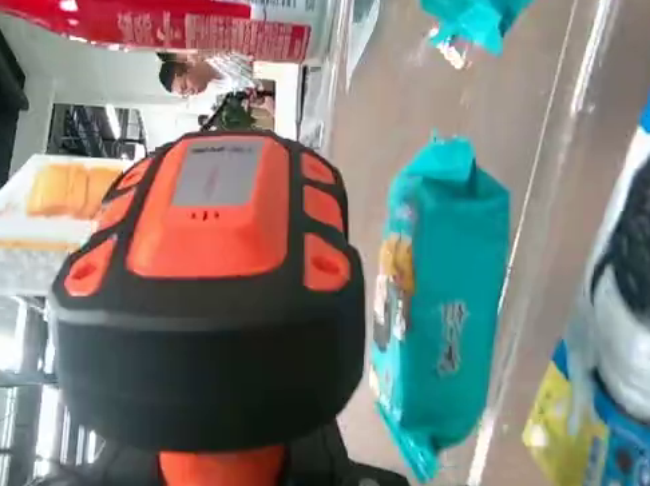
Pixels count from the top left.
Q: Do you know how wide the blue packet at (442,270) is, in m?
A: 0.047 m
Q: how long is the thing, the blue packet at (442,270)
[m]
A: 0.121 m
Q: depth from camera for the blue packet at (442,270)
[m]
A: 0.177 m
